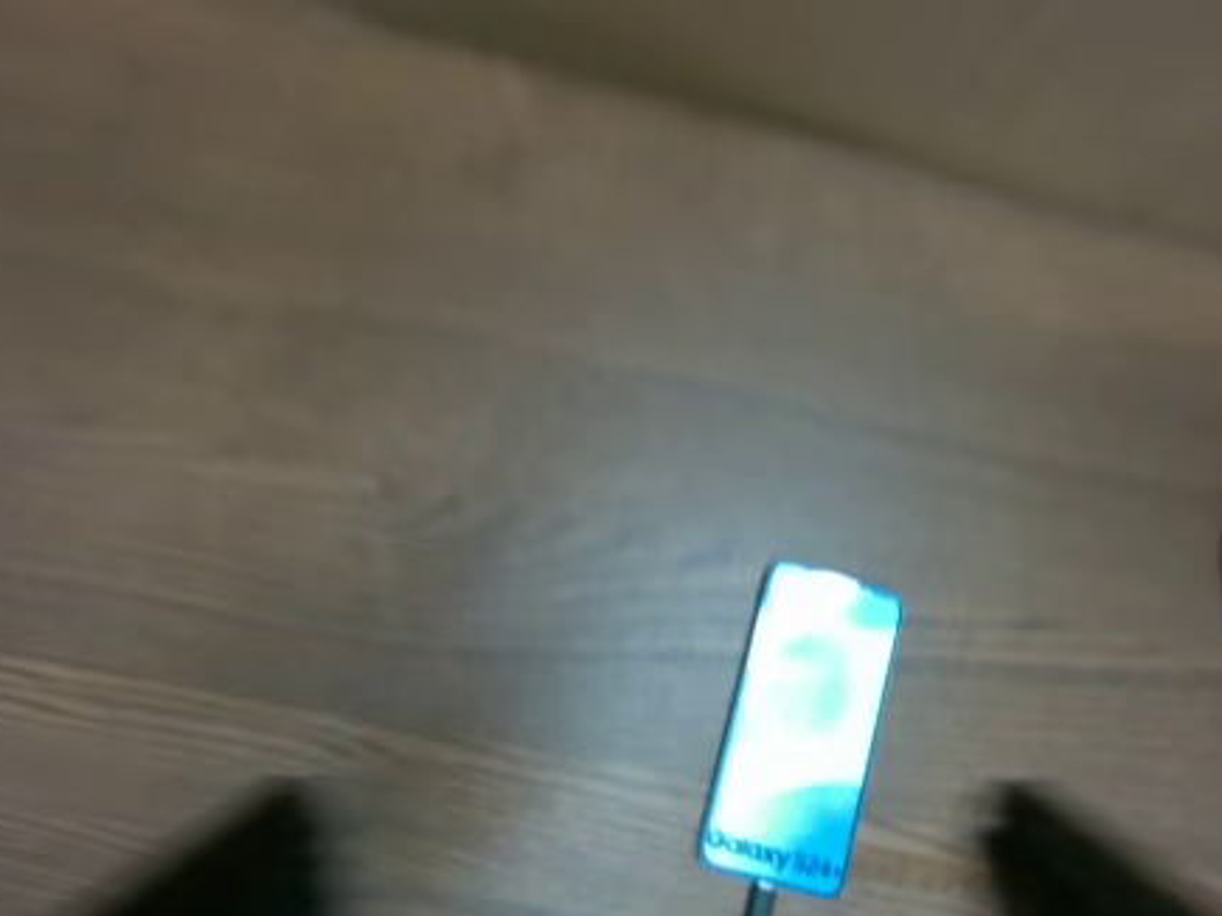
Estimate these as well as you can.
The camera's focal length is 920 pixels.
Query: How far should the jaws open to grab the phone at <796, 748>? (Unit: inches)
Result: approximately 3.0 inches
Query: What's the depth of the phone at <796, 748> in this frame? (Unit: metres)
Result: approximately 0.467 metres
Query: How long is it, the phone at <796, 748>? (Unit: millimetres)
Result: approximately 159 millimetres
